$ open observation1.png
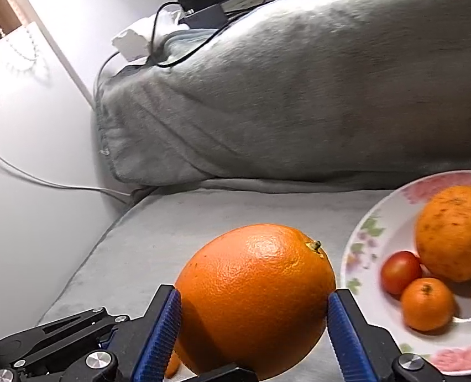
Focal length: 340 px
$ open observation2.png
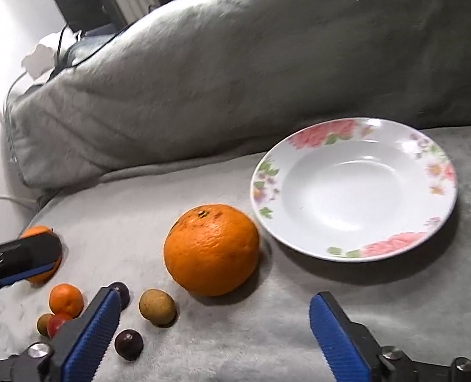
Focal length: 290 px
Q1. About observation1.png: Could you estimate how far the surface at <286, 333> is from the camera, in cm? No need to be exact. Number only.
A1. 11

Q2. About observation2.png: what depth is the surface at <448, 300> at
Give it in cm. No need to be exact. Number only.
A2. 14

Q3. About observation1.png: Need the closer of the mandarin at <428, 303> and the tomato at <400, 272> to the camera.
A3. mandarin

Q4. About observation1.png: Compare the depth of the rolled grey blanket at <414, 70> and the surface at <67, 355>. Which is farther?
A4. rolled grey blanket at <414, 70>

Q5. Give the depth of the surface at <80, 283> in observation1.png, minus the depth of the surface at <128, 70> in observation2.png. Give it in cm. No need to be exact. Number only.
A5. 19

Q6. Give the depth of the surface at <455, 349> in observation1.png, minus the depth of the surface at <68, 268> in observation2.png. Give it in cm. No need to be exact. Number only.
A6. -14

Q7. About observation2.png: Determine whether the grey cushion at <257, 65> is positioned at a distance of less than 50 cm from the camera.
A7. yes

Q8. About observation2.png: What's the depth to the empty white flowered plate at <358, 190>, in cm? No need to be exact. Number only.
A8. 24

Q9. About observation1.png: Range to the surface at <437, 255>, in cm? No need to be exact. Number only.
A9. 19

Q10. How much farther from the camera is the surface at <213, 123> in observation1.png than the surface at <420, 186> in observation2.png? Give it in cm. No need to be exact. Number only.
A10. 19

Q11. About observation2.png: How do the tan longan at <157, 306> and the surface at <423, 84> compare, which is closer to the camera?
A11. tan longan at <157, 306>

